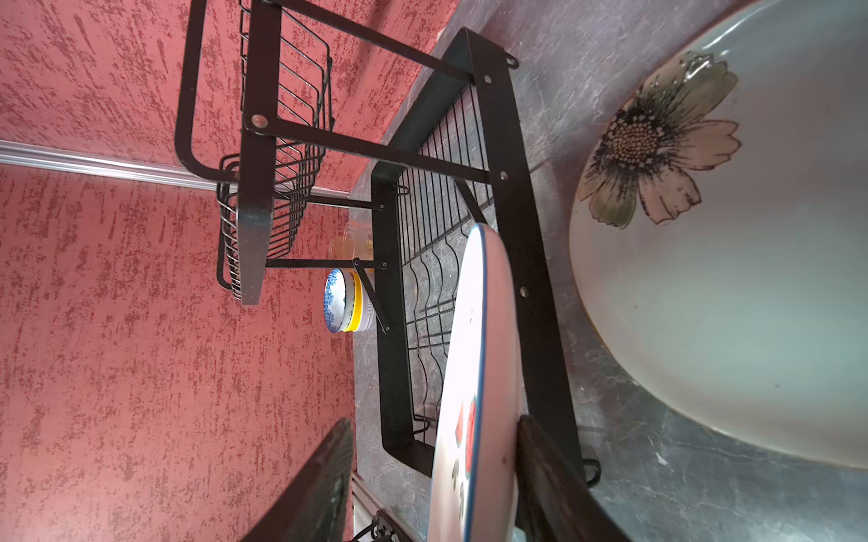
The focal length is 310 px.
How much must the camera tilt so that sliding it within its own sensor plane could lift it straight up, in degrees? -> 30 deg
